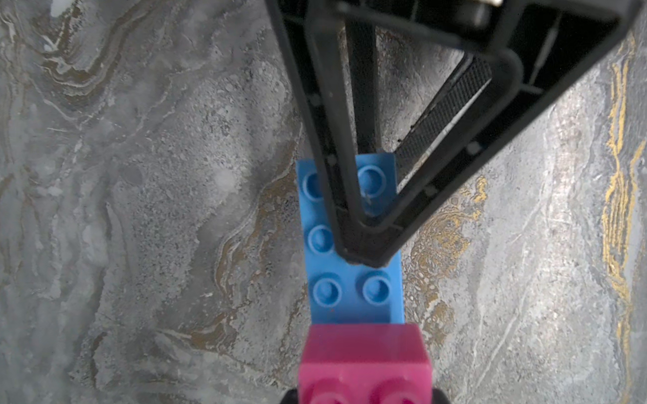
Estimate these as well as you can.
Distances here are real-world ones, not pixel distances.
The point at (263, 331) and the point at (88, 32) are 0.178 m apart.
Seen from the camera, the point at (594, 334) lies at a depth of 0.162 m.
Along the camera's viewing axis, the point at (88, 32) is 0.200 m out.
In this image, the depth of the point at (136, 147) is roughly 0.204 m.
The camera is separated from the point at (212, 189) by 0.198 m.
